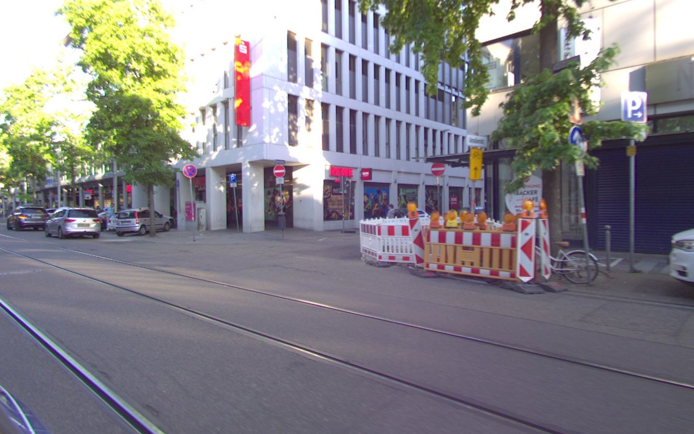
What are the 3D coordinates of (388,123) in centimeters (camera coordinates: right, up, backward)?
(299, 657, -2986)

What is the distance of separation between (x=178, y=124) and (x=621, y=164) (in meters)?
21.6

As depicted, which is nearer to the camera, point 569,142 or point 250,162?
point 569,142

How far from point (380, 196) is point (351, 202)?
231 inches

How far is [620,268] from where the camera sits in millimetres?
8902

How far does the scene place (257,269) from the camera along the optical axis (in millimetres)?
9950

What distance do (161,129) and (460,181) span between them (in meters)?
24.9

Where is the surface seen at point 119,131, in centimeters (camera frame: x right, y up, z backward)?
(-1157, 426, -2112)

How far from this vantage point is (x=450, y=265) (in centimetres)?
866

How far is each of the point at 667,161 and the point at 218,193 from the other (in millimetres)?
22118

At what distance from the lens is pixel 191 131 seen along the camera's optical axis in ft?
89.3

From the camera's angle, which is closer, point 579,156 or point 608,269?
point 579,156

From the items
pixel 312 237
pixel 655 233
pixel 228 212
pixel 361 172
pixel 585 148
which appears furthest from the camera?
pixel 228 212

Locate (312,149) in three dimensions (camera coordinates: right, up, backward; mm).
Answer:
(-2042, 3895, -24342)

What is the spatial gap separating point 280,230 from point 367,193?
22.6ft

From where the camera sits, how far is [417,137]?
107 feet

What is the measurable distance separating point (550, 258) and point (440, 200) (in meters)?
28.1

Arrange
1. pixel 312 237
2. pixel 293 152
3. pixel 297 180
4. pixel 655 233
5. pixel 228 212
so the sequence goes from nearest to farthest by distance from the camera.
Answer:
pixel 655 233, pixel 312 237, pixel 293 152, pixel 297 180, pixel 228 212

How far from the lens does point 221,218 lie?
2586 centimetres

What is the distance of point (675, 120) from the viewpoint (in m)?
10.6

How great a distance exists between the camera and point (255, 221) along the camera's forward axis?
22969mm

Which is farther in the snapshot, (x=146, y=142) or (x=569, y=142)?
(x=146, y=142)

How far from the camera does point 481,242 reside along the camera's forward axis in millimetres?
8199
